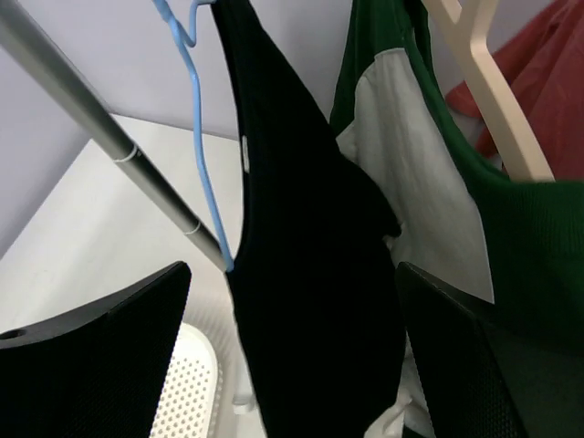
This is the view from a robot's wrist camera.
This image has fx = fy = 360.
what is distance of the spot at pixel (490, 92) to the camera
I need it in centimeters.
14.0 centimeters
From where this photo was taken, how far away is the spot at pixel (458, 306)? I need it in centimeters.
9.5 centimeters
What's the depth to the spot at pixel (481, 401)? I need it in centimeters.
8.1 centimeters
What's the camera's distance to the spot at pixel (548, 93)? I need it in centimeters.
31.3 centimeters
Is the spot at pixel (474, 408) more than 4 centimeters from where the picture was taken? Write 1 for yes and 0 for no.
1
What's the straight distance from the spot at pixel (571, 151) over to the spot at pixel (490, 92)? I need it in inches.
7.5 inches
